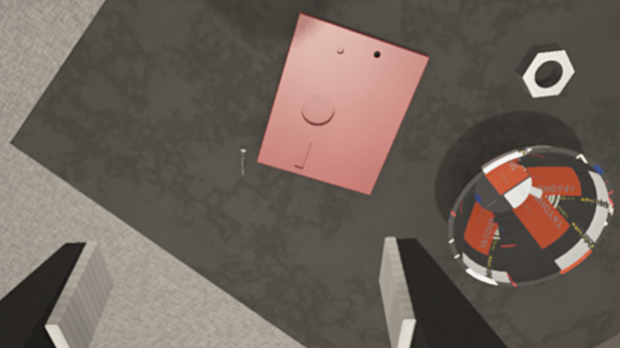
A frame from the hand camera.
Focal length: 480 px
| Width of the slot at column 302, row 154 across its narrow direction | 8 mm |
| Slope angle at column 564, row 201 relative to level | 57 deg |
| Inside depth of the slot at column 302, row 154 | 3 mm |
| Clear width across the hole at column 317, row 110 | 26 mm |
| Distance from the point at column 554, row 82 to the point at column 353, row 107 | 151 mm |
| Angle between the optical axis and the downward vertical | 25 deg |
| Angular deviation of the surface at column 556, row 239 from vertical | 29 deg |
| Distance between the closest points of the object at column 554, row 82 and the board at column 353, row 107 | 70 mm |
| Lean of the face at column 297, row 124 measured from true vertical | 90 deg |
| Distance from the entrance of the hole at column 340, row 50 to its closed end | 5 mm |
